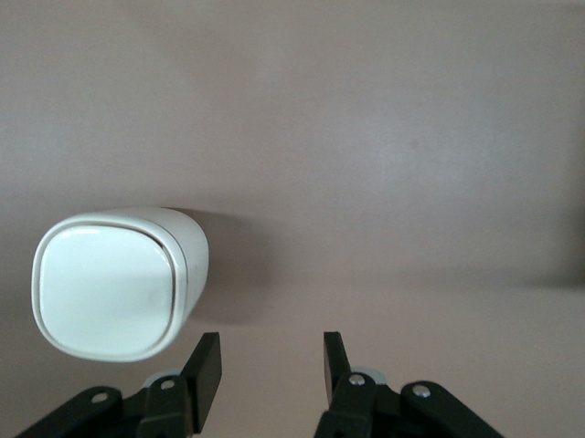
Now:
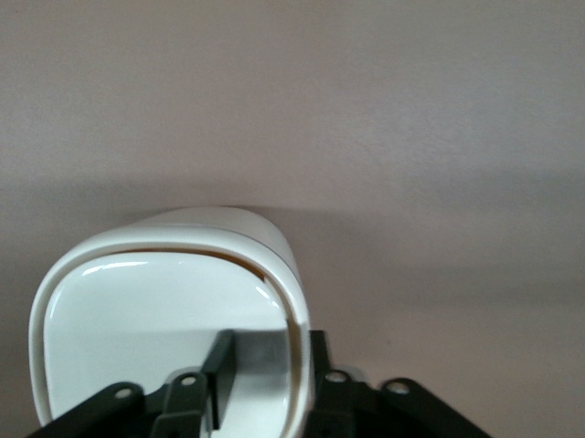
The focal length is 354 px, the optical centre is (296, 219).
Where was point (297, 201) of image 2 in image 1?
[210, 205]
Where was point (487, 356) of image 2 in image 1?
[343, 322]
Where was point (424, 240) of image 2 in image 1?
[297, 237]
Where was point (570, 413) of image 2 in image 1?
[402, 367]
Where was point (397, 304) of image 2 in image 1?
[278, 280]
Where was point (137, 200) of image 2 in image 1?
[103, 199]
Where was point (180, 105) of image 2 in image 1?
[135, 138]
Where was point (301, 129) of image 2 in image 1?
[214, 158]
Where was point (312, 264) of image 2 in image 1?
[219, 249]
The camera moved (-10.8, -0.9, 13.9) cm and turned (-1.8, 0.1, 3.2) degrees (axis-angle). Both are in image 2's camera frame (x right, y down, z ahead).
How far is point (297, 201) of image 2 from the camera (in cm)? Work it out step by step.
Same point in image 1: (210, 205)
Lens distortion: small
Without the rotation = (210, 205) rotated by (1.8, -0.1, -3.2) degrees = (208, 199)
Shift in x = 208 − 297 = -89 px
Pixels from centre = 208 − 296 = -88 px
Depth = (focal length × move right − pixels from centre × move ahead) / shift = (354 × (-10.8) − (-88) × 13.9) / (-89) = (-3823.2 − (-1223.2)) / (-89) = -2600 / (-89) = 29.2 cm
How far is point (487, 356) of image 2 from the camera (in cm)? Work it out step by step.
Same point in image 1: (343, 322)
Lens distortion: small
Without the rotation = (343, 322) rotated by (1.8, -0.1, -3.2) degrees = (347, 307)
Shift in x = 347 − 487 = -140 px
Pixels from centre = 347 − 296 = 51 px
Depth = (focal length × move right − pixels from centre × move ahead) / shift = (354 × (-10.8) − 51 × 13.9) / (-140) = (-3823.2 − 708.9) / (-140) = -4532.1 / (-140) = 32.4 cm
